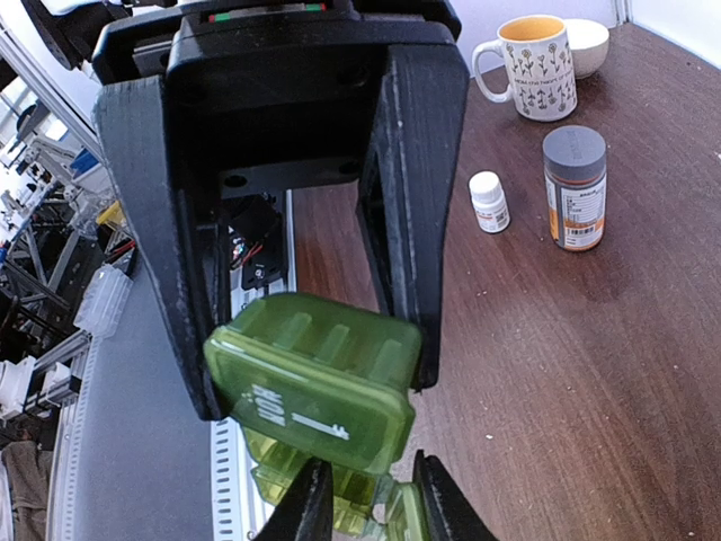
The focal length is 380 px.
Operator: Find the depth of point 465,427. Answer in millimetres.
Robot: 280 mm
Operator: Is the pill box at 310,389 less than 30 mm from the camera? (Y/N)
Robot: N
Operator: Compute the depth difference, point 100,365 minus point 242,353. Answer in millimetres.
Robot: 495 mm
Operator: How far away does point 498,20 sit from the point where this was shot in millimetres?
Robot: 542 mm
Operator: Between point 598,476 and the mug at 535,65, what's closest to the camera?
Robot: point 598,476
